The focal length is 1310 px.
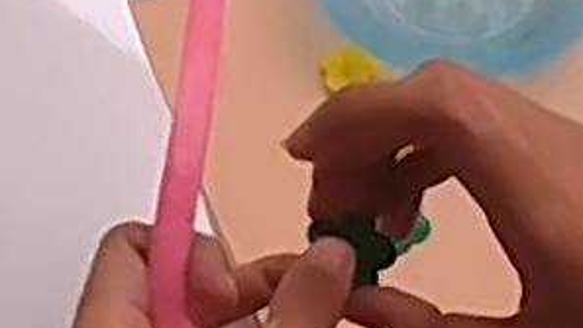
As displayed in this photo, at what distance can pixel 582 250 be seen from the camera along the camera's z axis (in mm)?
280

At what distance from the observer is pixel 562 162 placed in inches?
11.31

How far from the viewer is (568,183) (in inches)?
11.12

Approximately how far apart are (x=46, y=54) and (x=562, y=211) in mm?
659

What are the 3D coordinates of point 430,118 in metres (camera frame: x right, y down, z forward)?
(0.030, -0.010, 0.277)

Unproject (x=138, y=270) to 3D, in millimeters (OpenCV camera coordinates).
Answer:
(-38, 26, 324)

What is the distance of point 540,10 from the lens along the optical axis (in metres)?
0.54

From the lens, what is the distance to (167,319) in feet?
1.06

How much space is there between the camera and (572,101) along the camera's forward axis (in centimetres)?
57.2

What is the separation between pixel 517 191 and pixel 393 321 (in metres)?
0.06

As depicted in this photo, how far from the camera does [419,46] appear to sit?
54.8 cm

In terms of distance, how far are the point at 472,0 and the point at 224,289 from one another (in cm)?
27.5

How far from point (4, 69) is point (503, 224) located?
2.150 feet

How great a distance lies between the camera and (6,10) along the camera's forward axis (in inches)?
35.52

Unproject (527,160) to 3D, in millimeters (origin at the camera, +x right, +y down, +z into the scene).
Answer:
(51, -1, 279)

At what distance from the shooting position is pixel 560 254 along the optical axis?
281 mm
